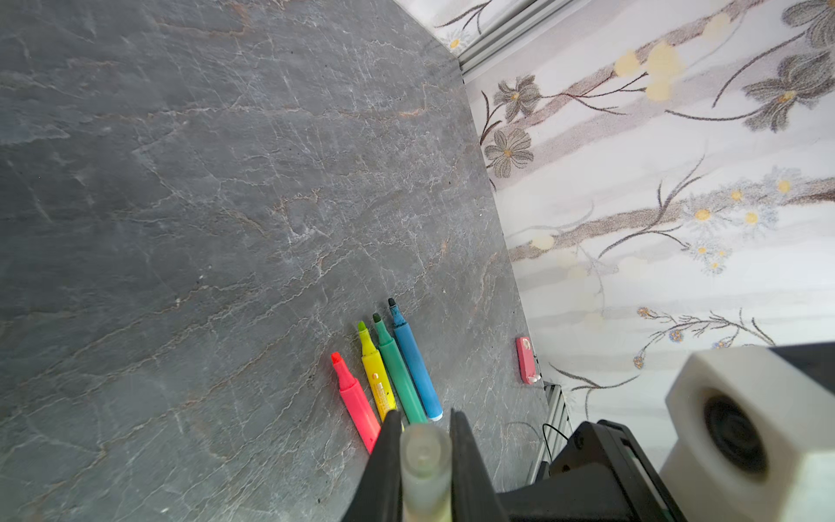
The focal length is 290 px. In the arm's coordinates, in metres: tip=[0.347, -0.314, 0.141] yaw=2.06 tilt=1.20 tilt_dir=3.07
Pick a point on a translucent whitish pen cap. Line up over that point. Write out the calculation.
Translucent whitish pen cap: pixel (424, 441)
Where the gripper would land: (239, 419)
Offset right in the picture ≈ -0.014 m (measured in the arm's xy plane; from this camera angle, the point appears right of the landing spot)
Offset up in the picture ≈ -0.001 m
Picture right, in the arm's axes = (cos(yaw), sin(yaw)) = (cos(2.06), sin(2.06)) = (-0.470, 0.883)
Picture up, in the arm's axes = (-sin(yaw), cos(yaw)) = (-0.883, -0.470)
Move = offset right × picture right + offset up × picture up = -0.014 × (-0.470, 0.883) + (-0.001) × (-0.883, -0.470) = (0.007, -0.012) m
Goal = tip + move = (0.347, -0.314) + (0.007, -0.012) = (0.354, -0.326) m
Length of the move = √(0.007² + (-0.012)²) = 0.014 m
Lined up before the move (within 0.02 m)? 0.014 < 0.02, so yes
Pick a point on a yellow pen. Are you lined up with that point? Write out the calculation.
Yellow pen: pixel (372, 361)
Where the gripper would land: (239, 419)
Offset right in the picture ≈ 0.085 m
Offset up in the picture ≈ 0.036 m
Picture right, in the arm's axes = (cos(yaw), sin(yaw)) = (cos(2.06), sin(2.06)) = (-0.470, 0.883)
Picture up, in the arm's axes = (-sin(yaw), cos(yaw)) = (-0.883, -0.470)
Move = offset right × picture right + offset up × picture up = 0.085 × (-0.470, 0.883) + 0.036 × (-0.883, -0.470) = (-0.072, 0.058) m
Goal = tip + move = (0.347, -0.314) + (-0.072, 0.058) = (0.275, -0.256) m
Length of the move = √((-0.072)² + 0.058²) = 0.092 m
Lined up (within 0.02 m)? 0.092 ≥ 0.02, so no
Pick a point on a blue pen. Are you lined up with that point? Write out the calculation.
Blue pen: pixel (404, 334)
Where the gripper would land: (239, 419)
Offset right in the picture ≈ 0.123 m
Offset up in the picture ≈ 0.063 m
Picture right, in the arm's axes = (cos(yaw), sin(yaw)) = (cos(2.06), sin(2.06)) = (-0.470, 0.883)
Picture up, in the arm's axes = (-sin(yaw), cos(yaw)) = (-0.883, -0.470)
Move = offset right × picture right + offset up × picture up = 0.123 × (-0.470, 0.883) + 0.063 × (-0.883, -0.470) = (-0.113, 0.079) m
Goal = tip + move = (0.347, -0.314) + (-0.113, 0.079) = (0.234, -0.235) m
Length of the move = √((-0.113)² + 0.079²) = 0.138 m
Lined up (within 0.02 m)? 0.138 ≥ 0.02, so no
